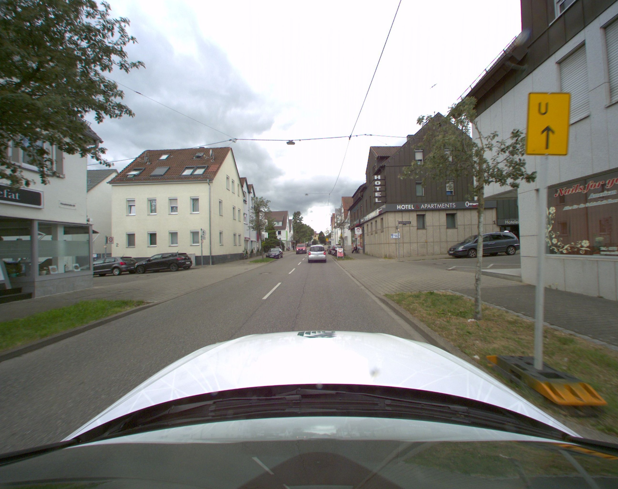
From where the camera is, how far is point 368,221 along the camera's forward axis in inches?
1107

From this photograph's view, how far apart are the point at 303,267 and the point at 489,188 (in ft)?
38.5

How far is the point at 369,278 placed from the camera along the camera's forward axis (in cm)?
1043

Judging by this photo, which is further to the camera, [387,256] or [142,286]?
[387,256]

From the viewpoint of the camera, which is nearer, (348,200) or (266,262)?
(266,262)

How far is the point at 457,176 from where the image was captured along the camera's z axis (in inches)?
185

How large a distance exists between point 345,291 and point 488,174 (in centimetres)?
682

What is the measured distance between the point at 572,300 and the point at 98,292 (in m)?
14.2

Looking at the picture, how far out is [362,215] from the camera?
3187cm

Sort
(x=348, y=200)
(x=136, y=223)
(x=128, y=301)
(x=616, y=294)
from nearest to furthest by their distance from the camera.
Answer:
(x=616, y=294) → (x=128, y=301) → (x=136, y=223) → (x=348, y=200)

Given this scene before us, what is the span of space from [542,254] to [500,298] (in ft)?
7.87

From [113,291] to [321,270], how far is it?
10.0 metres

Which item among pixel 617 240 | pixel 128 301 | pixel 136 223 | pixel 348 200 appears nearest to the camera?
pixel 617 240

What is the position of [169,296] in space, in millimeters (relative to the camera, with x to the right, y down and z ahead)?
(-4872, 1793, 7832)

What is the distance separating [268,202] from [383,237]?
1254 cm

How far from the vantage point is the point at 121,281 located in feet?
42.1

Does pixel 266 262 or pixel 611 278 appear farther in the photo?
pixel 266 262

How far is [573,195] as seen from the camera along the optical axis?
611cm

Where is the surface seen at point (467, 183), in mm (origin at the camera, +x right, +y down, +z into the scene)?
(2573, -970, 3851)

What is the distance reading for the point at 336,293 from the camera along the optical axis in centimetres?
742

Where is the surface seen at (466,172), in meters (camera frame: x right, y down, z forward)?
(2.85, -1.30, 4.31)

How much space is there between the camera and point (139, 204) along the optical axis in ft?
68.7

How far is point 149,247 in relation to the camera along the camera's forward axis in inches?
821
